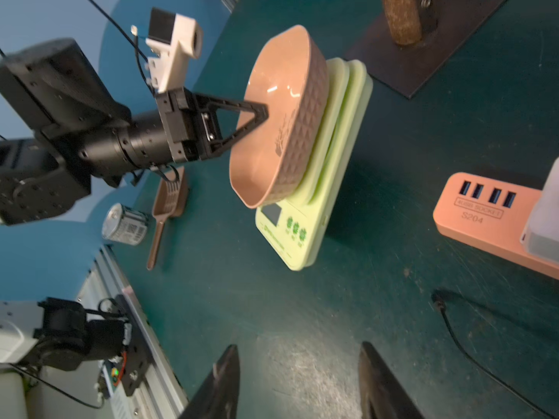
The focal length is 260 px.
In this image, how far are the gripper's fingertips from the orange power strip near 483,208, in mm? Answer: Close to 200 millimeters.
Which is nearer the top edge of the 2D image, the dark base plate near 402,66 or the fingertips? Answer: The dark base plate near 402,66 is nearer the top of the 2D image than the fingertips.
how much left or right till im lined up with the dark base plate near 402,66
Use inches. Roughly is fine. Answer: Approximately 5 inches right.
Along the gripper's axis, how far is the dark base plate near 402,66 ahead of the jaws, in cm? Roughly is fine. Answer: I'd say 31 centimeters.
